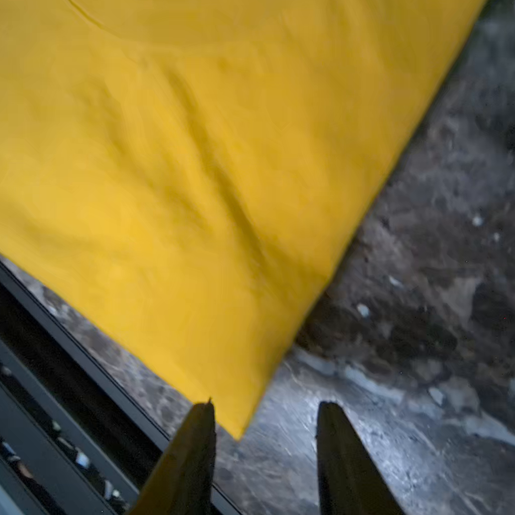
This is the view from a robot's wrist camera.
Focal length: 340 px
### Going by the picture from the wrist, should the gripper shift up or shift down to point at the yellow shirt at (153, 91)?
Up

### What's the forward offset of the yellow shirt at (153, 91) from the fingertips along the tool axis? Measure in millimetres. Spell it out.
Eighty-one millimetres

### Tell me the sideways offset of the yellow shirt at (153, 91) relative to the end effector. Measure in millimetres. Spell it out.
Forty-five millimetres left

